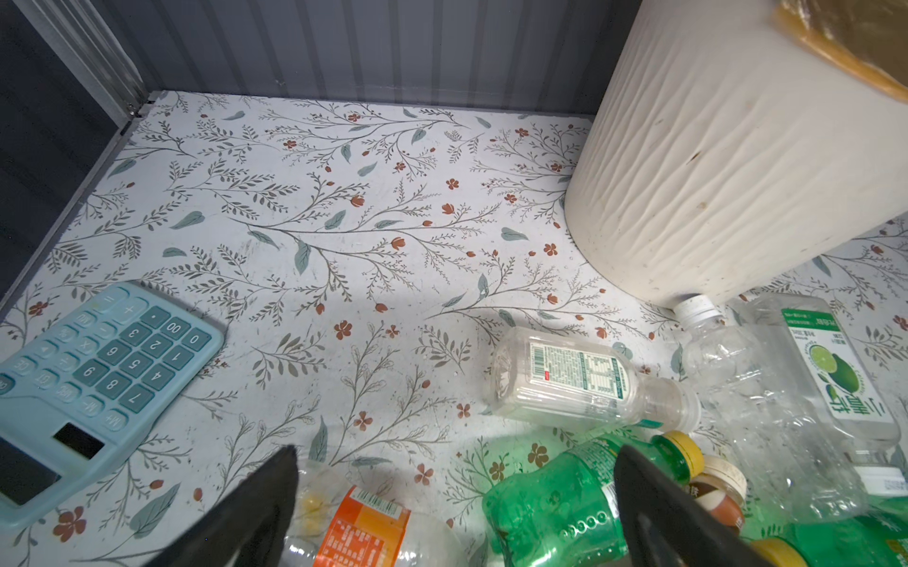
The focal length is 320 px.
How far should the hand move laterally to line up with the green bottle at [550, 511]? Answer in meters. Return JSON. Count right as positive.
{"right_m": 0.060}
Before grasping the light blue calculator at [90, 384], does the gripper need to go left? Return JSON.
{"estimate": true}
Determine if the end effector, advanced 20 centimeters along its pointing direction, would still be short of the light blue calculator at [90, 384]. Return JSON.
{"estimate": false}
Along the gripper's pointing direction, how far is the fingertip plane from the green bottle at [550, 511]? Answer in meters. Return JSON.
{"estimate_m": 0.053}
